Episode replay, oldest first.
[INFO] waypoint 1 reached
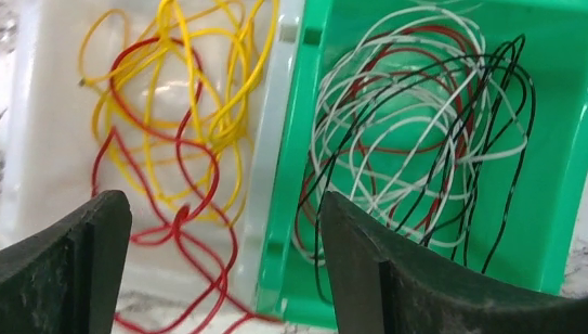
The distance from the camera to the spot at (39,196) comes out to 21.0 cm.
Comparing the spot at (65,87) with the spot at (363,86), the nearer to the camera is the spot at (65,87).
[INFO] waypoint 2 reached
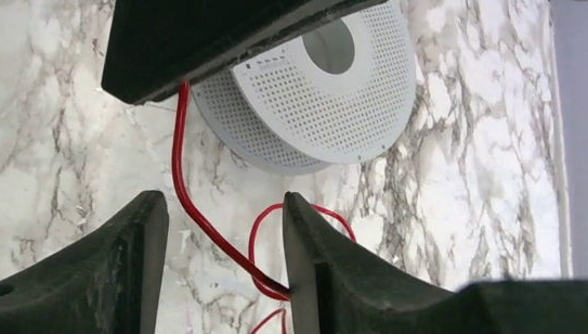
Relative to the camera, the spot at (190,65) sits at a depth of 11.5 cm.
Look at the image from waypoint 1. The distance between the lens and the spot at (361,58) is 24.9 cm.
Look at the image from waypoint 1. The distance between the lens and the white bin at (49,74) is 19.8 cm.
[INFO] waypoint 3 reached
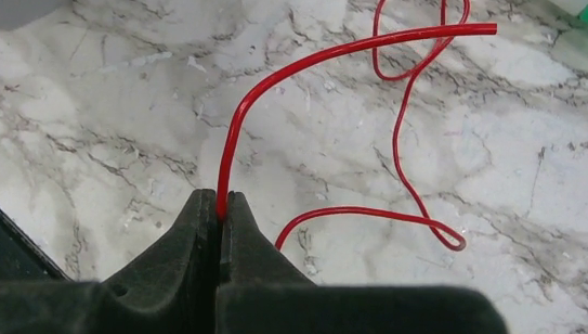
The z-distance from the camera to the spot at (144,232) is 31.9 cm.
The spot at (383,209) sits 30.1 cm from the camera.
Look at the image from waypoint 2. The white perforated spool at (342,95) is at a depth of 37.6 cm.
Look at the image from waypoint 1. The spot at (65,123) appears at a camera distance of 22.1 cm.
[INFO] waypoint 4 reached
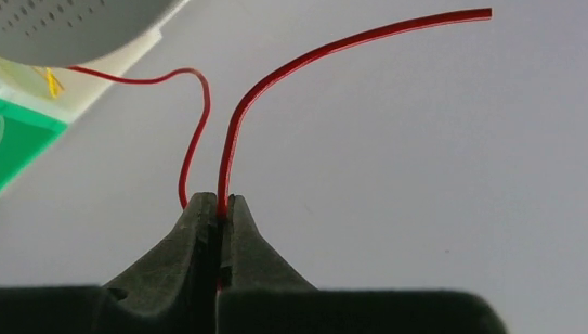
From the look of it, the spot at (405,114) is 66.5 cm from the camera.
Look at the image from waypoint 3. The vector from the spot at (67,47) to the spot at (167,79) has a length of 9.2 cm.
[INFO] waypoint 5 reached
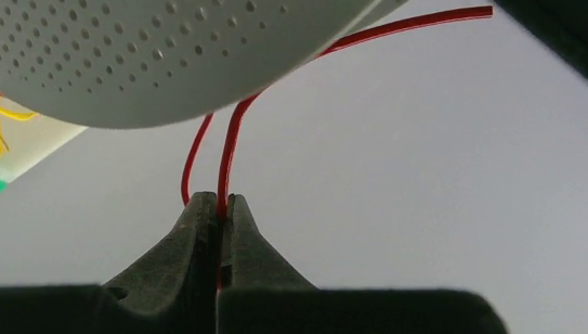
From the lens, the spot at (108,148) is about 66.3 cm away.
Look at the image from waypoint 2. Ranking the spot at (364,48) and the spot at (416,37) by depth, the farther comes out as the spot at (416,37).
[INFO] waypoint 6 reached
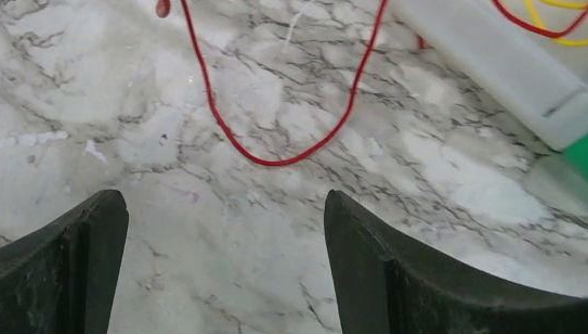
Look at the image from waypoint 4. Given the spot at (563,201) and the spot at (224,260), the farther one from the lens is the spot at (563,201).
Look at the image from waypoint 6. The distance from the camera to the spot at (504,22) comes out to 21.1 cm.
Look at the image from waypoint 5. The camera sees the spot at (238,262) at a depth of 8.7 cm.
